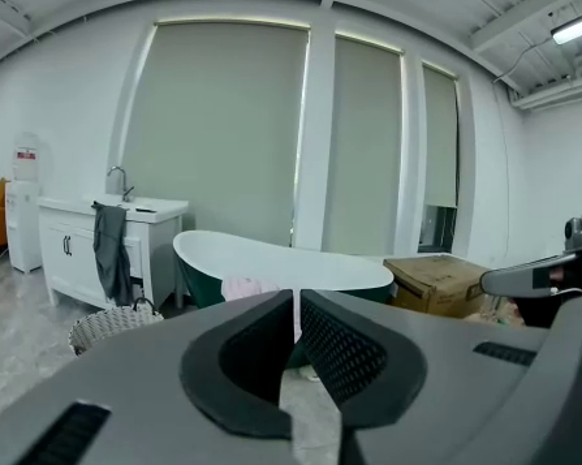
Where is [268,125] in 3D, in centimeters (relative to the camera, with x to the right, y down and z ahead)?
(-18.5, -85.3, 142.0)

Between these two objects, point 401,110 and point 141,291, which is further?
point 401,110

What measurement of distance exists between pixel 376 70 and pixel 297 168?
48.48 inches

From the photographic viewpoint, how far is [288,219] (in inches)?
63.16

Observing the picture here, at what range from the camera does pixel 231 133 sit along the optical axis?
140.2 cm

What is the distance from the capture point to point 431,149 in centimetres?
156.4

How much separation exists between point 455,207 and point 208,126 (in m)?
2.55

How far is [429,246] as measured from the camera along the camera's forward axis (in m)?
1.89

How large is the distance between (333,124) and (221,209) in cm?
115.2

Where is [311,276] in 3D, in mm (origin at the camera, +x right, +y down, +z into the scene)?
(150, 325, 1441)

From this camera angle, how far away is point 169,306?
56.06 inches

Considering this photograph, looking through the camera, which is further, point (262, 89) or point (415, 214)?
point (415, 214)

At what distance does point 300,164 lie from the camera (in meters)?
1.42

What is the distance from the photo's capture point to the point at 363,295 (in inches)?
36.39

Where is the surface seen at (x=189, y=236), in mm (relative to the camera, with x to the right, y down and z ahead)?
(-596, 37, 1100)

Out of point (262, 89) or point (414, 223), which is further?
point (414, 223)

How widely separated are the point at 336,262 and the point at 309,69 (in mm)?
1515

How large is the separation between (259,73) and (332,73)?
61.8 centimetres

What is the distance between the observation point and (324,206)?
4.705 feet

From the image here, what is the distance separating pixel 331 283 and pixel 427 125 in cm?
175.3

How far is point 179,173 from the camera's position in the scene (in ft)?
4.67
